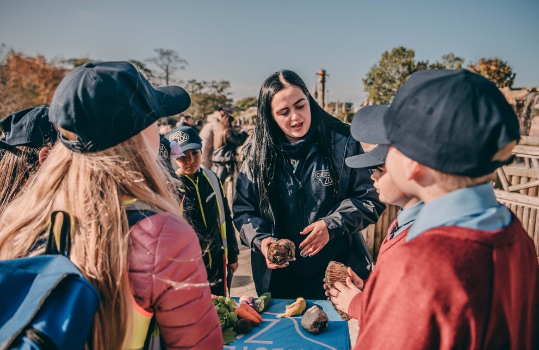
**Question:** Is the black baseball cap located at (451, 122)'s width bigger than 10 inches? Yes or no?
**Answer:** No.

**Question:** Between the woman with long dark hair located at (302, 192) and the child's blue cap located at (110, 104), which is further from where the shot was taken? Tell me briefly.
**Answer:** The woman with long dark hair sits farther back.

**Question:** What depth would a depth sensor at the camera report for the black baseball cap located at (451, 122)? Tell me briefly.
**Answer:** Maybe 23.0 inches.

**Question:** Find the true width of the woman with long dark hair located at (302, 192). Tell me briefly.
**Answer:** Probably around 18.0 inches.

